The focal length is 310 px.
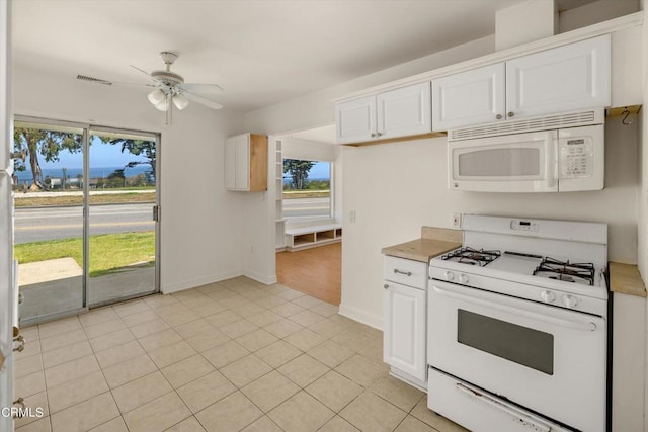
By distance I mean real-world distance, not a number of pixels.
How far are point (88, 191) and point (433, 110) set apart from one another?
12.5 ft

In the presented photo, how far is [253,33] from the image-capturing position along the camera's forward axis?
8.03 feet

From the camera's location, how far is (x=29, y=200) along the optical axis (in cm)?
325

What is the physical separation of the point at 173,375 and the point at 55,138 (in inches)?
114

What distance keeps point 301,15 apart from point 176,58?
1.33m

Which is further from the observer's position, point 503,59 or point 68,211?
point 68,211

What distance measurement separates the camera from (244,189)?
4453 mm

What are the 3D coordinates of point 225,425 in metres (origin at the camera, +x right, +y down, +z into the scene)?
(-0.60, 1.28, 1.92)

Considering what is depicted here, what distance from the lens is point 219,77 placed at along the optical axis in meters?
3.38

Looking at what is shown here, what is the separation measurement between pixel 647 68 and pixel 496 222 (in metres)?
1.13

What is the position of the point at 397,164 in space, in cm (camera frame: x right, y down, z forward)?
(71, -50, 303)

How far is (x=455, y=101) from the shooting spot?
87.4 inches

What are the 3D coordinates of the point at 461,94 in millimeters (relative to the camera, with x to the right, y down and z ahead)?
(956, -847, 2188)

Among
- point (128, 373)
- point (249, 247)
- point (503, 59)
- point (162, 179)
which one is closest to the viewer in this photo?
point (503, 59)

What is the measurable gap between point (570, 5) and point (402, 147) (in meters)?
1.46

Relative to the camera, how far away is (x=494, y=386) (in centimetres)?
175

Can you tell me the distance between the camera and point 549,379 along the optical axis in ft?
5.17

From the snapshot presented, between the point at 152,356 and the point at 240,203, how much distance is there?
2.71 meters

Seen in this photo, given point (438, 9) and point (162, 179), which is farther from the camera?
point (162, 179)

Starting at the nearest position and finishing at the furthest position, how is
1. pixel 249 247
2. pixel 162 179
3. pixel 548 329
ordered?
pixel 548 329
pixel 162 179
pixel 249 247

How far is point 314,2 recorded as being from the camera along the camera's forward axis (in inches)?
80.4

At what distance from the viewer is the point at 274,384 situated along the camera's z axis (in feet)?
7.55

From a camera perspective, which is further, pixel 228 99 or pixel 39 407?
pixel 228 99
